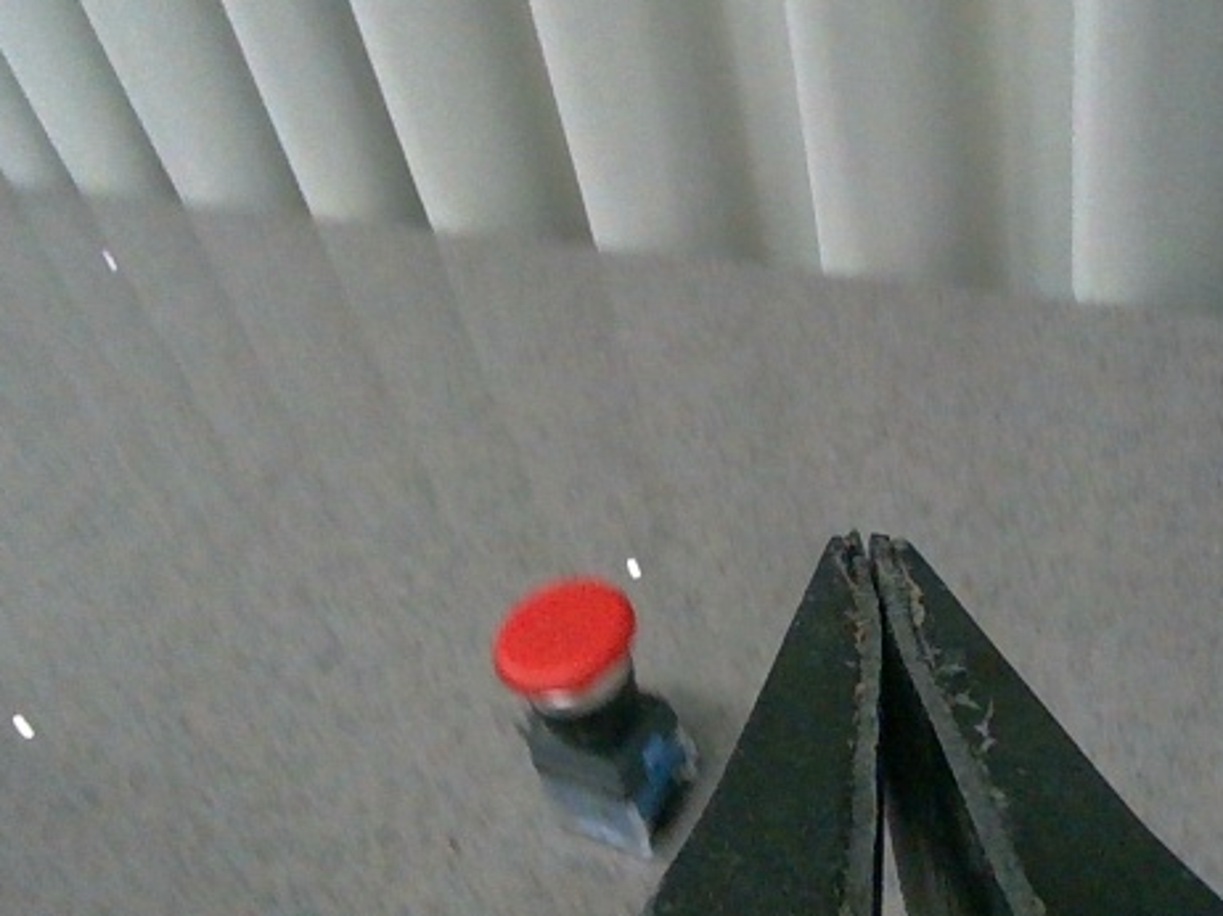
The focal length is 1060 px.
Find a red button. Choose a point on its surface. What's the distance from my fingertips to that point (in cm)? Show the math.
Where the fingertips would meet: at (827, 570), depth ≈ 10.0 cm
Red button: at (565, 636), depth ≈ 27.4 cm
Forward = object depth − fingertip depth = 27.4 − 10.0 = 17.4 cm
Right of the fingertips ≈ -5.5 cm
Down from the fingertips ≈ 5.6 cm
Distance = √(forward² + right² + down²) = √(17.4² + (-5.5)² + 5.6²) = 19.1 cm
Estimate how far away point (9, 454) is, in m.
0.57
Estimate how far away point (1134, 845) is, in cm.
6.3
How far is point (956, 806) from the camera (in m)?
0.07
